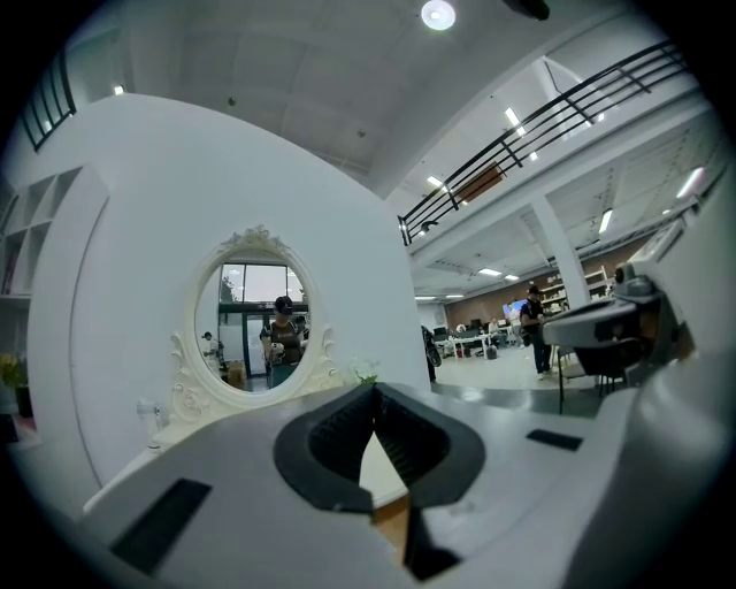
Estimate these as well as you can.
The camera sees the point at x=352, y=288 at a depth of 85.2 cm.
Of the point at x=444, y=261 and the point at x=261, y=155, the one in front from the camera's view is the point at x=261, y=155.
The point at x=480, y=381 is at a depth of 277.1 cm.
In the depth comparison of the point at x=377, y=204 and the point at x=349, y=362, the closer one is the point at x=349, y=362.
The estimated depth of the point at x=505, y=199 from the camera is 185.1 cm.
